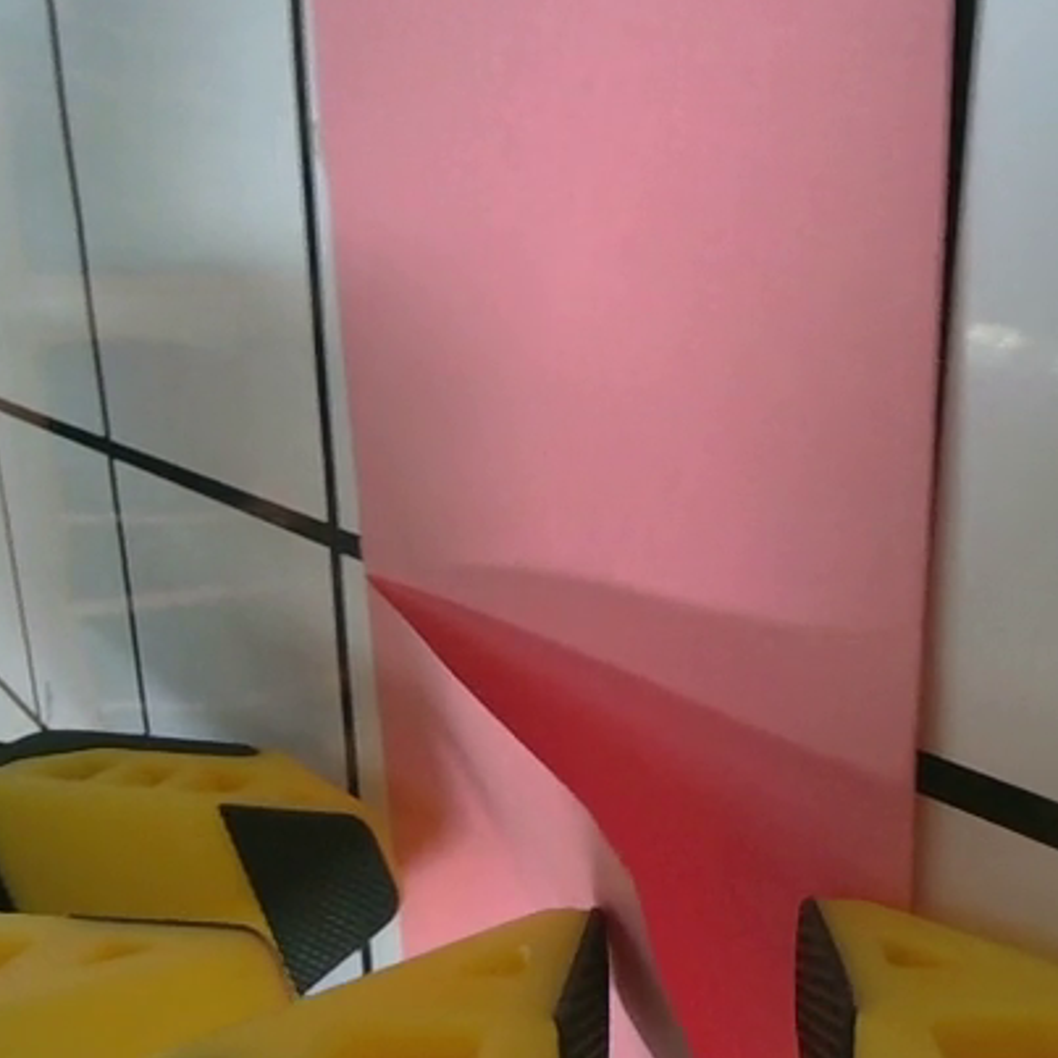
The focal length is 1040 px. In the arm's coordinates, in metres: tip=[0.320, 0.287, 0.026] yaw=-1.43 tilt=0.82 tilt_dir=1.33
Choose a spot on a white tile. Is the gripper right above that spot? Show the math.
White tile: at (171, 24)
Where the gripper would land: (801, 902)
Gap right in the image ~ -0.123 m
Gap up in the image ~ 0.109 m
Image right, in the arm's axes = (cos(yaw), sin(yaw)) = (cos(-1.43), sin(-1.43)) = (0.140, -0.990)
Image up, in the arm's axes = (-sin(yaw), cos(yaw)) = (0.990, 0.140)
Move = gap right * image right + gap up * image up = -0.123 * (0.140, -0.990) + 0.109 * (0.990, 0.140) = (0.091, 0.137) m
Target = tip + move = (0.320, 0.287) + (0.091, 0.137) = (0.411, 0.424) m
Distance to move = sqrt(0.091**2 + 0.137**2) = 0.164 m
Lined up (within 0.02 m)? 0.164 >= 0.02, so no
